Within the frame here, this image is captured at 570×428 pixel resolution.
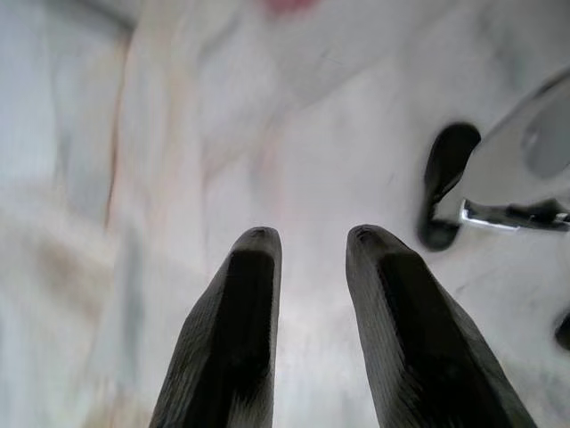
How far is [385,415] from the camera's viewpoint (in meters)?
0.069

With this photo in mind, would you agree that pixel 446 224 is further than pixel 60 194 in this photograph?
No

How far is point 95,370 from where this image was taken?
0.840 meters

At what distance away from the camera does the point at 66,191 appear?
811mm

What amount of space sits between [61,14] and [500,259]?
3.362 feet

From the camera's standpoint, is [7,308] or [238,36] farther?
[7,308]

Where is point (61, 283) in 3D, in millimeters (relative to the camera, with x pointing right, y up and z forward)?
(-526, -170, 836)

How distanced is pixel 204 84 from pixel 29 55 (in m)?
0.490

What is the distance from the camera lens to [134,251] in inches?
30.04

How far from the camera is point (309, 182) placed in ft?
2.094

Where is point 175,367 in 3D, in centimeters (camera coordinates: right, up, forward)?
(-2.0, -2.7, 6.2)

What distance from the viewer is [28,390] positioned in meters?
0.897

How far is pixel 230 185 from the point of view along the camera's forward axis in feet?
2.212

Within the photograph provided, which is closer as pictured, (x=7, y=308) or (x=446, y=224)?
(x=446, y=224)

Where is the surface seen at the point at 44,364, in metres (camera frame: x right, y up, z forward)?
(-0.592, -0.376, 0.874)

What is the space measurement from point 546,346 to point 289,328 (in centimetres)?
41.2

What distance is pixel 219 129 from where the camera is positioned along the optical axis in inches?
26.27

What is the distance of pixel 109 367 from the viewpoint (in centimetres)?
82.8

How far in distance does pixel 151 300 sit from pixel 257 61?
20.92 inches

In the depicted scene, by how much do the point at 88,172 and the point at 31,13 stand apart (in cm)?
40.0

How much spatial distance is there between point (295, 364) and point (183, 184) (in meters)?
0.404
